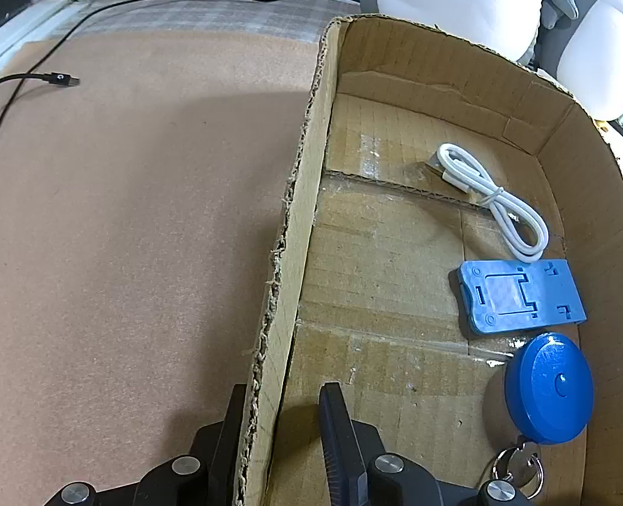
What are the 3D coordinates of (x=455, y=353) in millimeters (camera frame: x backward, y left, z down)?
(-143, -61, 40)

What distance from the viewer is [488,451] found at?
0.121 m

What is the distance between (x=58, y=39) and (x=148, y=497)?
0.403 meters

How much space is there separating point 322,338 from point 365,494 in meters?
0.074

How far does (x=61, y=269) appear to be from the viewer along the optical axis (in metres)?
0.143

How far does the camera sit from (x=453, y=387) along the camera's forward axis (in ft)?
0.442

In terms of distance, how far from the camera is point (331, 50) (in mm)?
165

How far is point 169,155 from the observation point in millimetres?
186

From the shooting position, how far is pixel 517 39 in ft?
0.872

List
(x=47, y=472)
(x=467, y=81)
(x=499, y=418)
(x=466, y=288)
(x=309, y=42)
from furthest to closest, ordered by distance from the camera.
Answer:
(x=309, y=42)
(x=467, y=81)
(x=466, y=288)
(x=499, y=418)
(x=47, y=472)

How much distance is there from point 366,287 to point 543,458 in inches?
4.49

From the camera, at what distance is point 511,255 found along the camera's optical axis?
178mm

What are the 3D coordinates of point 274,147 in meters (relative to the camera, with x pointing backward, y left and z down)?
(-0.198, 0.020, -0.059)

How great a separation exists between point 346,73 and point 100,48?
21.6cm

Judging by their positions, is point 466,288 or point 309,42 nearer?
point 466,288

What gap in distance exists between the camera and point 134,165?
179mm

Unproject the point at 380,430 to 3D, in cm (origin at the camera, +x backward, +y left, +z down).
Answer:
(-12.2, -2.6, 6.4)

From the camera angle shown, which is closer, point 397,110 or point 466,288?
point 466,288

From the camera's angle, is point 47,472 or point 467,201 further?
point 467,201

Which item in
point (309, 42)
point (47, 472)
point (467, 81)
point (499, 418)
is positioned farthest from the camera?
point (309, 42)

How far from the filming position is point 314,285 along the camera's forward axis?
151 mm

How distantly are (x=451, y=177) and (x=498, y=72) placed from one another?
0.094m

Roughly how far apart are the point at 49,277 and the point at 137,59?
0.636 ft
